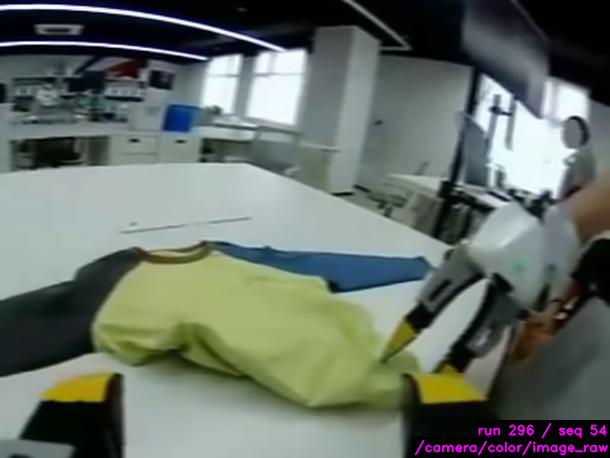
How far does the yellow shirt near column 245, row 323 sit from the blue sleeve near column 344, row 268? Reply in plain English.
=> Close to 10.3 inches.
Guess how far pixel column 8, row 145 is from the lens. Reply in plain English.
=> Roughly 56.3 inches.
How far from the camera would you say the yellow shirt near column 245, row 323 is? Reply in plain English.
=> It's 13.4 inches away.
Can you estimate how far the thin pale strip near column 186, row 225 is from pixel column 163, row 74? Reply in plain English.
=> That's roughly 210.9 inches.
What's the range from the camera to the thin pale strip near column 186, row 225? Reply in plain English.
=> 23.8 inches from the camera.
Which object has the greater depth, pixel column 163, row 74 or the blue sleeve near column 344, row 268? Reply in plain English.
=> Pixel column 163, row 74, I'd say.
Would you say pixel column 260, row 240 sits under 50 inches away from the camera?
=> Yes.
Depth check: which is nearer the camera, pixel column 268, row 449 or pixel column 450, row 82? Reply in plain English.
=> Pixel column 268, row 449, it seems.
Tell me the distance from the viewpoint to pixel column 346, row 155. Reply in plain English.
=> I'd say 190.5 inches.
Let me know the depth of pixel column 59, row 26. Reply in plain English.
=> Close to 144.0 inches.
